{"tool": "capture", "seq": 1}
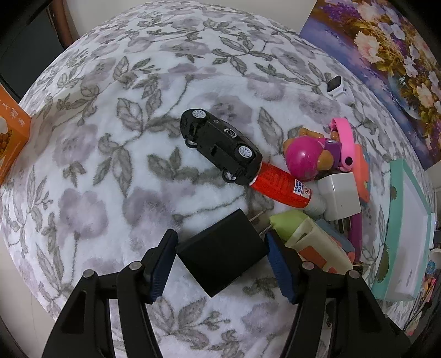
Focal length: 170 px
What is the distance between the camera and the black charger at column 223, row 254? 0.10 m.
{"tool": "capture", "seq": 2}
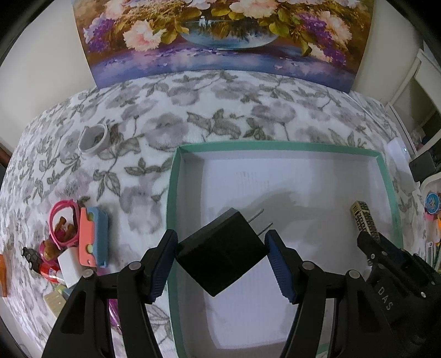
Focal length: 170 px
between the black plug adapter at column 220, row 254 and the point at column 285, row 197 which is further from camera The point at column 285, row 197.
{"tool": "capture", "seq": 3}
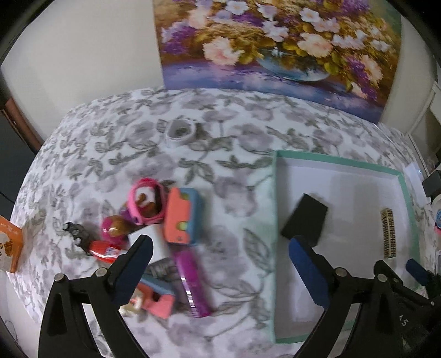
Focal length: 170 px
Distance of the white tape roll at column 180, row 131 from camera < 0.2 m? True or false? False.
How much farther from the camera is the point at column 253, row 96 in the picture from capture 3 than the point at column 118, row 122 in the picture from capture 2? 0.10 m.
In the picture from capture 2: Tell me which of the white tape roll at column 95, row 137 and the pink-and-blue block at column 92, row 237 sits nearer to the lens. The pink-and-blue block.
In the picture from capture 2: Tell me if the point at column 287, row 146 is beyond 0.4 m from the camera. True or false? False.
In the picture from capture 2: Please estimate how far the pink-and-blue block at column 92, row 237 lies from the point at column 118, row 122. 0.18 m.
